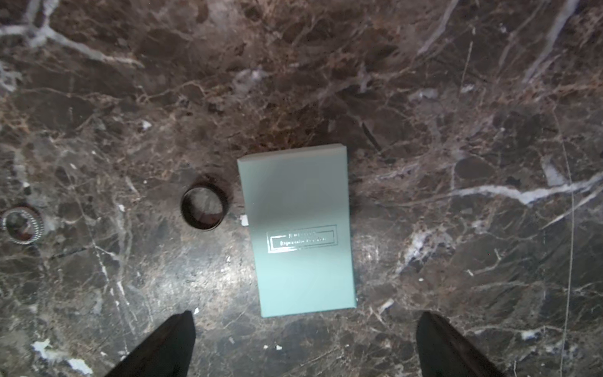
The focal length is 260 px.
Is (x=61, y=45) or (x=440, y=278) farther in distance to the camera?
(x=440, y=278)

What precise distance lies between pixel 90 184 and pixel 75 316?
0.079 meters

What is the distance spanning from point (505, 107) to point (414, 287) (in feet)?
0.343

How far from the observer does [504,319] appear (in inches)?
6.36

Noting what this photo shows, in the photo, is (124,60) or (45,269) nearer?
(124,60)

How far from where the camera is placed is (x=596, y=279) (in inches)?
6.14

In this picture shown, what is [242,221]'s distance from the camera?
144 mm

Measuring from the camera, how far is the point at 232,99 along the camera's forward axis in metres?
0.130

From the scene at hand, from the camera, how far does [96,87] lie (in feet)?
0.417

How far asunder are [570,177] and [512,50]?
2.92 inches

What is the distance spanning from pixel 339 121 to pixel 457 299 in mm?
123

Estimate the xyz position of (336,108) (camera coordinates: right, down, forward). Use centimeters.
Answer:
(1.8, -3.9, 13.1)

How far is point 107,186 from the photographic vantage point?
0.455ft

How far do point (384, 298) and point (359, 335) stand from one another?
0.028 meters

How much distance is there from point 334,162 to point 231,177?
0.056 m

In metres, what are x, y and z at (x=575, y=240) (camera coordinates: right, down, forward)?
(0.160, 0.028, 0.150)

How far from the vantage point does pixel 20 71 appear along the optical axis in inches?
4.92

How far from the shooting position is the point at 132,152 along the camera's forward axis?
13.5cm

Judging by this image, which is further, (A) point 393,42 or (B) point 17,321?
(B) point 17,321

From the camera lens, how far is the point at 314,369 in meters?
0.168

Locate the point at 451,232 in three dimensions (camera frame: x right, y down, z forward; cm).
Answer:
(8.6, 2.3, 14.8)
